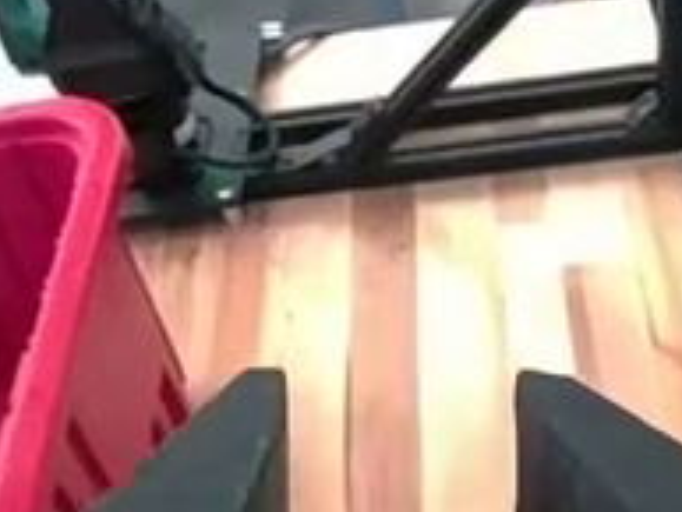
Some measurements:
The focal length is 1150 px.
(1) What's the camera's distance to pixel x=174, y=411? Report lengths in millimetres. Leave out the unit.
Solution: 656
(2) How far is pixel x=227, y=344 from me, looking through this camera? Report lengths in millimetres. Leave out the unit.
Solution: 728
(3) How far is pixel x=454, y=492 located from pixel x=383, y=489? Report lengths in millimetres. Leave out the unit.
Solution: 39
(4) How far from the camera would you say pixel x=454, y=492 is? Report lengths in millimetres. Leave out the unit.
Solution: 622
(5) Checking: how far is pixel x=114, y=404 from my camera right now? Report lengths in millimetres. Leave out the unit.
Solution: 549
(6) Pick the farther one: pixel x=210, y=340 or pixel x=383, y=489.
Solution: pixel x=210, y=340
(7) Roughly how far is pixel x=114, y=404 from pixel x=411, y=485 in the actual scene? Report lengths in millimetres. Leave out the unit.
Solution: 176
(8) What's the camera's distance to pixel x=411, y=485? Report lengths in millimetres. Leave out the unit.
Solution: 630
